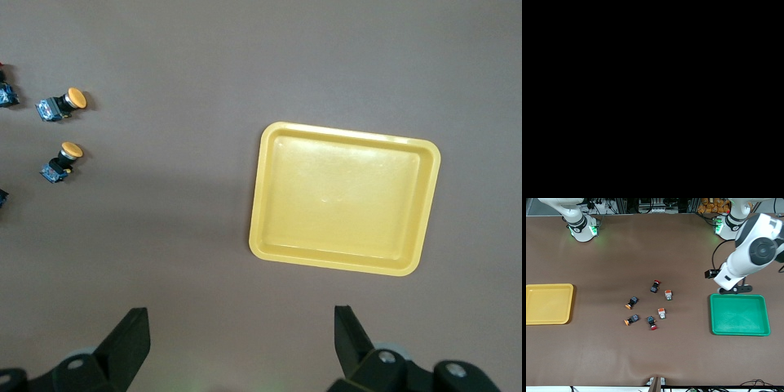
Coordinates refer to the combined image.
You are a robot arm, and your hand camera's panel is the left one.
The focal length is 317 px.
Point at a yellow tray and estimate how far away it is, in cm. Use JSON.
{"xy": [259, 196], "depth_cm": 59.6}
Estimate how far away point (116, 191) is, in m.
0.627
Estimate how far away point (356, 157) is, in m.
0.605
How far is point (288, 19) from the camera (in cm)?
56.7
